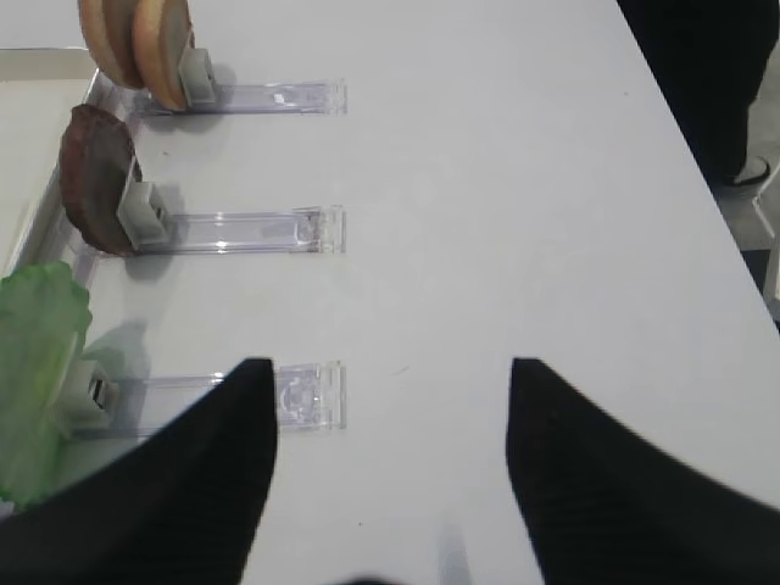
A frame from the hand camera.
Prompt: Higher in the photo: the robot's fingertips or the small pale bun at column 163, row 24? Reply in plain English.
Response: In the photo, the small pale bun at column 163, row 24 appears higher than the robot's fingertips.

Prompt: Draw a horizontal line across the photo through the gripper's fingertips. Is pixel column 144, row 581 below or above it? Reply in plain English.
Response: Pixel column 144, row 581 appears below the gripper's fingertips in the photo.

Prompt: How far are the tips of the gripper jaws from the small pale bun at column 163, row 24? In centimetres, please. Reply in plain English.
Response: That's about 39.3 centimetres.

